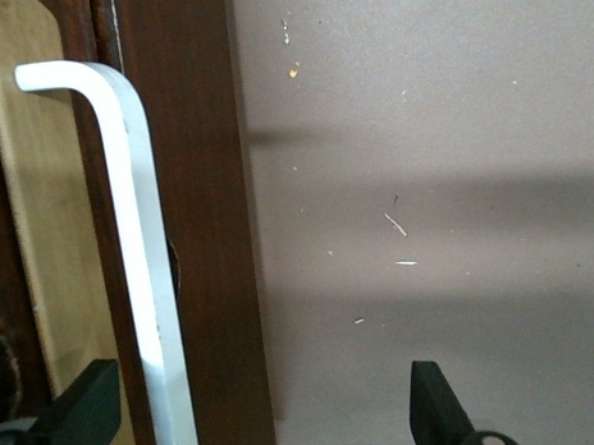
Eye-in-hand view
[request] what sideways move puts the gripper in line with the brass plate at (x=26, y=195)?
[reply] 66 mm left
